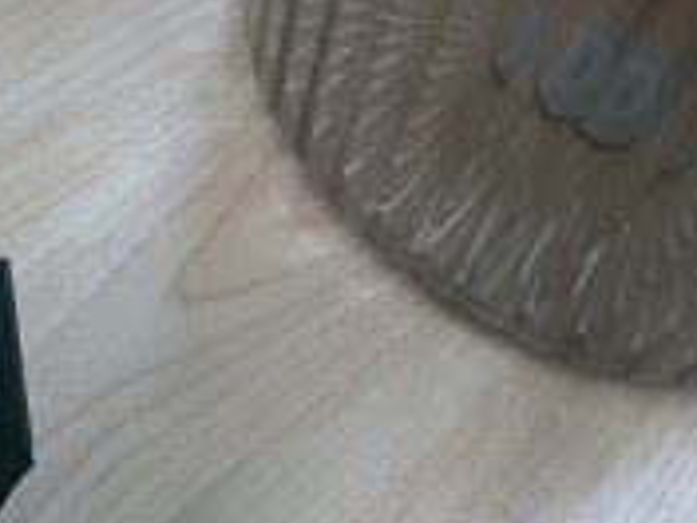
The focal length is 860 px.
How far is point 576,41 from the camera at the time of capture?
11.6cm

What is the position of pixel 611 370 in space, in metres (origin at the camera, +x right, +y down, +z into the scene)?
(0.049, 0.020, 0.160)

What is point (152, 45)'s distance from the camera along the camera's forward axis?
0.181m

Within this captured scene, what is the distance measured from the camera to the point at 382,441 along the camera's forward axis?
0.143 m

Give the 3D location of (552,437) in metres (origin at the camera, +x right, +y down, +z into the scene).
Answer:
(0.036, 0.031, 0.151)

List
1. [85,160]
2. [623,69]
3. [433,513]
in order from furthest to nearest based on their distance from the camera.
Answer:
[85,160]
[433,513]
[623,69]

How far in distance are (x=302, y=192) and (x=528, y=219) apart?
0.158 ft

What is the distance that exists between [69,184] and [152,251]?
0.020 metres

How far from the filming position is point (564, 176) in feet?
0.428

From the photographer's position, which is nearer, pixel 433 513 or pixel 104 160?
pixel 433 513

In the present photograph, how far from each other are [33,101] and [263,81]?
0.045m

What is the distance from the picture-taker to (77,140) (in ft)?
0.533

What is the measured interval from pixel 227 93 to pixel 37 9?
0.043 meters

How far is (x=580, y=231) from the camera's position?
137mm

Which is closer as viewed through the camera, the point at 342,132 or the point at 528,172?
the point at 528,172

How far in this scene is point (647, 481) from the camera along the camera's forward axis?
15.1 cm

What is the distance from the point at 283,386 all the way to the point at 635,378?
0.067m

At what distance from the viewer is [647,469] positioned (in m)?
0.152

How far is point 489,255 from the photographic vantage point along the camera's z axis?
14.9 centimetres

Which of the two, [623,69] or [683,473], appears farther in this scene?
[683,473]

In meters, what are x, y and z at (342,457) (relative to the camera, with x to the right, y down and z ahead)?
(-0.001, 0.032, 0.140)

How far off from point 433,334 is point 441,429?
1.9 centimetres

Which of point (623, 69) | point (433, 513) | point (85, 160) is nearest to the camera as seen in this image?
point (623, 69)
